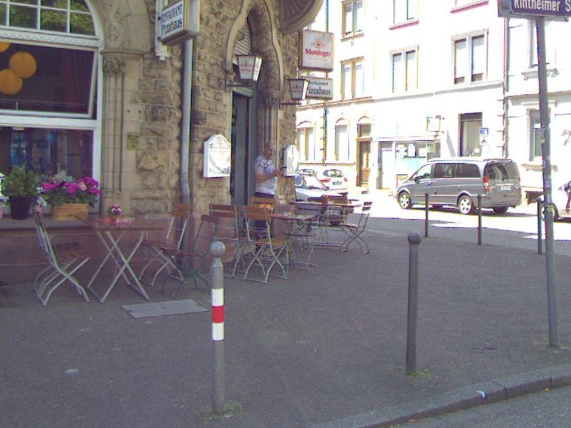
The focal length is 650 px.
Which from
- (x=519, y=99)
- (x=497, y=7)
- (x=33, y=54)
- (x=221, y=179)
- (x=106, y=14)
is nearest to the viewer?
(x=497, y=7)

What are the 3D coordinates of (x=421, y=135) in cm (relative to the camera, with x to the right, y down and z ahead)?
(664, -369, 3162)

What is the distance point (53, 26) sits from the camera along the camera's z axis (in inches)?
298

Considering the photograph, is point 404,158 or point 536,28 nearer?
point 536,28

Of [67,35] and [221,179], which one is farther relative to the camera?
[221,179]

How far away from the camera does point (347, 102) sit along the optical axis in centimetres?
3655

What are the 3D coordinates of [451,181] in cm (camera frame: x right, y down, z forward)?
(587, -113, 2311)

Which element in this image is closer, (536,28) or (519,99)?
(536,28)

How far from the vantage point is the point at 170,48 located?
7968 millimetres

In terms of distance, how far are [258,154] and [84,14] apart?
3251 mm

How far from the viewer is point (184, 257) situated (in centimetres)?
817

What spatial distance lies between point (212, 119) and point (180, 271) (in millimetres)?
2117

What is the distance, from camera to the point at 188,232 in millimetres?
8316

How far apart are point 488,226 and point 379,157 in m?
18.2

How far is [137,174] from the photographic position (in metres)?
7.85

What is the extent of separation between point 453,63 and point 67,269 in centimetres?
2605

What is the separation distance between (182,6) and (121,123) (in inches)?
62.2

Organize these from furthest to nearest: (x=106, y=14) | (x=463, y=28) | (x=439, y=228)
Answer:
(x=463, y=28) > (x=439, y=228) > (x=106, y=14)

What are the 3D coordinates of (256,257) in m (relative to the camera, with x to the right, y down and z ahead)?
(-0.42, 0.59, 9.45)

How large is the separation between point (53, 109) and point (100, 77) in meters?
0.92

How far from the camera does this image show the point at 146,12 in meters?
7.70

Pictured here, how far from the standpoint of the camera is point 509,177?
2257 centimetres

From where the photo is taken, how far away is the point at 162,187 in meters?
8.02
